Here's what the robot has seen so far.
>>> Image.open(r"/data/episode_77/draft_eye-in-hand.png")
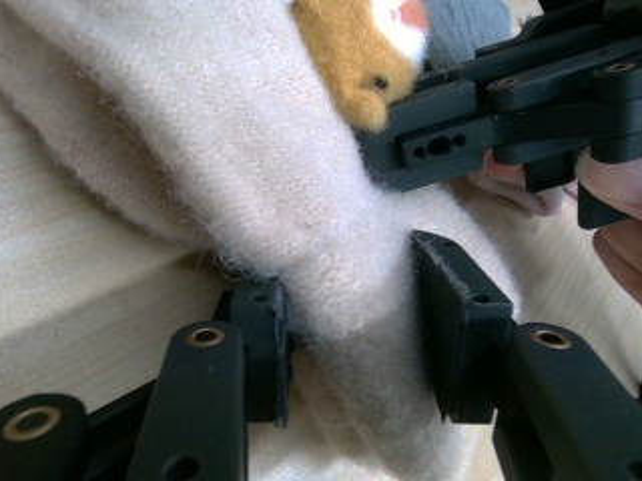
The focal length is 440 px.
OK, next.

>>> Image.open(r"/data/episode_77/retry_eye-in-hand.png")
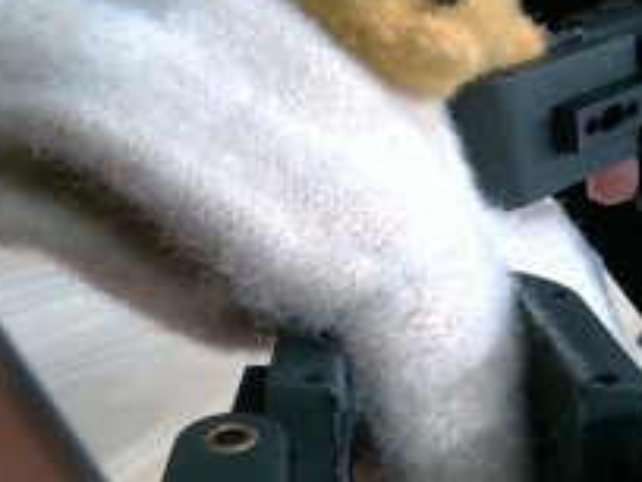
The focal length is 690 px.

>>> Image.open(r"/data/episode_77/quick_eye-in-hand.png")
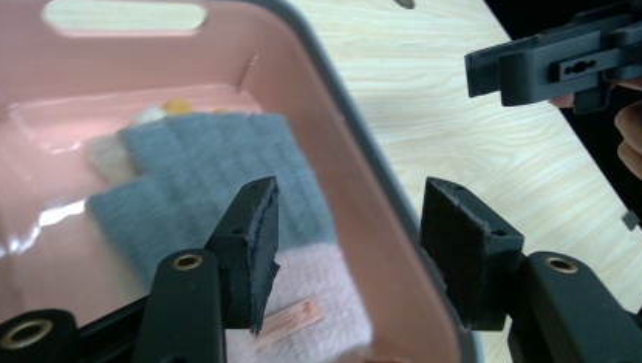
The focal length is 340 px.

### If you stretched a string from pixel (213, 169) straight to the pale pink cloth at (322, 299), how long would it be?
Roughly 8.7 cm

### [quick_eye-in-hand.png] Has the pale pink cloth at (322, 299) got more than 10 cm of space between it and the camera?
Yes

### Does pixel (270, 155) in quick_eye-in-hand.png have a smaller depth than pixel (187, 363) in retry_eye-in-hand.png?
Yes

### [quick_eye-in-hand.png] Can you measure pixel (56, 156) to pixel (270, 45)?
Roughly 15.4 cm

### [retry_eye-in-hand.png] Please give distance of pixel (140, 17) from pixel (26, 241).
Roughly 3.3 cm

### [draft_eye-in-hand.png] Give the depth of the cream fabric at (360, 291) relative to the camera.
Roughly 8.4 cm

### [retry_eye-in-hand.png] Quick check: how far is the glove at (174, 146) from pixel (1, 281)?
Roughly 23.8 cm

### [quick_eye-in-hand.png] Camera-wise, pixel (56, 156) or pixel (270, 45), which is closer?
Pixel (56, 156)

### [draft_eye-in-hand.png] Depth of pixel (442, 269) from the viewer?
Roughly 8.4 cm

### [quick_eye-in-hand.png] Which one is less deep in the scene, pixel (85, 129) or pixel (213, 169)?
Pixel (213, 169)

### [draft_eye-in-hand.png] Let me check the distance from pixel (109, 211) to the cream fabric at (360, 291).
Roughly 5.7 cm

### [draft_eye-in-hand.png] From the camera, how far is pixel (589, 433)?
Roughly 4.9 cm

